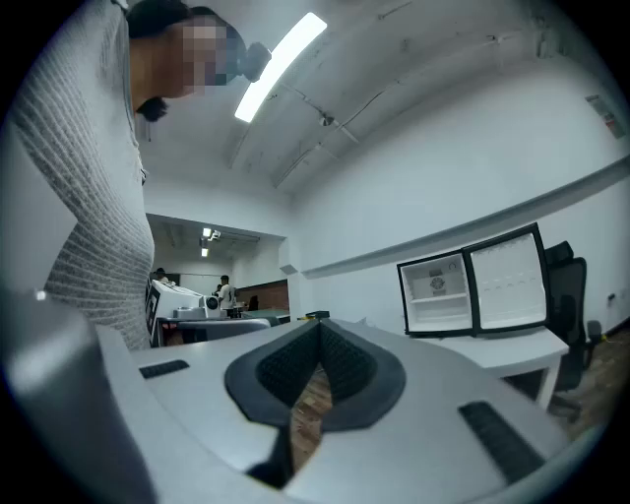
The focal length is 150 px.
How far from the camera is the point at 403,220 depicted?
4.577 feet

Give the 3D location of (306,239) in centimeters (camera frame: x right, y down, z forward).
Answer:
(-22.3, -14.6, 253.5)

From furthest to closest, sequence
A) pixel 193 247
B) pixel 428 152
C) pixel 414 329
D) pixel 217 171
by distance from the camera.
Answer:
pixel 193 247 > pixel 217 171 > pixel 428 152 > pixel 414 329

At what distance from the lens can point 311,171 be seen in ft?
8.207

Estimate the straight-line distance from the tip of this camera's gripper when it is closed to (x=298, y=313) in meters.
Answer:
2.540

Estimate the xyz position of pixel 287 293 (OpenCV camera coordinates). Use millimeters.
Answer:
(-654, 940, 2970)

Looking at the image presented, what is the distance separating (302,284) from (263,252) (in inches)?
73.67

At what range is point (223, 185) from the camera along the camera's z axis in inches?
81.22

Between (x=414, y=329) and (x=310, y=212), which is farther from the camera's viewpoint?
(x=310, y=212)

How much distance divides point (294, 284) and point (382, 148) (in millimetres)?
2481

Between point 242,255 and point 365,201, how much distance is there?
466.1cm

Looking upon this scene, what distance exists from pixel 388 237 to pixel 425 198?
547mm

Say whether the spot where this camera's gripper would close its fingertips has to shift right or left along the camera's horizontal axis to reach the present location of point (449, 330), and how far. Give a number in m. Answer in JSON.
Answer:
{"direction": "right", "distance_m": 0.723}

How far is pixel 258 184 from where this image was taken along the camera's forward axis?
2.480m

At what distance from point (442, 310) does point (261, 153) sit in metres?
2.991

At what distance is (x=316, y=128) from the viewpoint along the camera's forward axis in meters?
1.837

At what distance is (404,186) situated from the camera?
140.3 centimetres

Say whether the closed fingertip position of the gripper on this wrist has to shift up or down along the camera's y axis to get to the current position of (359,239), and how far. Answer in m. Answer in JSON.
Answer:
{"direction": "up", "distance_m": 0.156}

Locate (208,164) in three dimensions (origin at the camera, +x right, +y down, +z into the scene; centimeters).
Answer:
(-183.5, -137.3, 193.8)

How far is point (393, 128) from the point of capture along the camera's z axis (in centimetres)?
149.6

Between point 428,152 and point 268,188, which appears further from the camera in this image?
point 268,188

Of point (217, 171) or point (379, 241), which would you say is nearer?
point (379, 241)

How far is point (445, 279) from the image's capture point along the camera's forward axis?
81.9 centimetres

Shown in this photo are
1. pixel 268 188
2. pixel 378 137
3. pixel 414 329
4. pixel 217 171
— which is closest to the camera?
pixel 414 329

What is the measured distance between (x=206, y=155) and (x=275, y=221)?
1712mm

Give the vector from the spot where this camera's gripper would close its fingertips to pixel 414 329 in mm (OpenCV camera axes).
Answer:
(592, 447, 658)

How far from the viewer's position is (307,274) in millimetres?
2543
